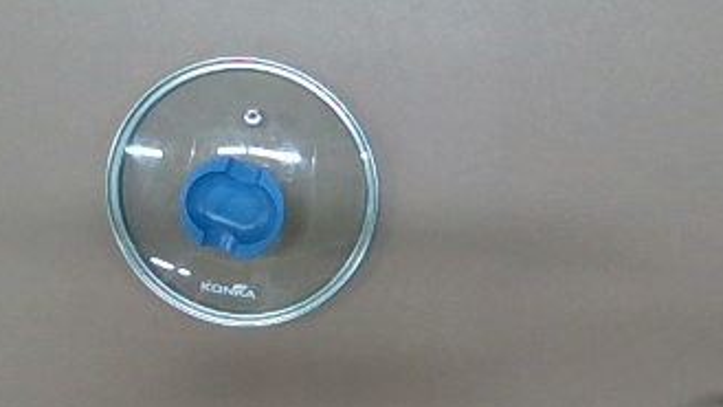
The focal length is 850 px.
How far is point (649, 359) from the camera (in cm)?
57.4
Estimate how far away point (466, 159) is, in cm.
53.9
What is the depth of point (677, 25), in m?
0.517
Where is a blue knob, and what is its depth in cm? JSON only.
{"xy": [231, 199], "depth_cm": 50.3}
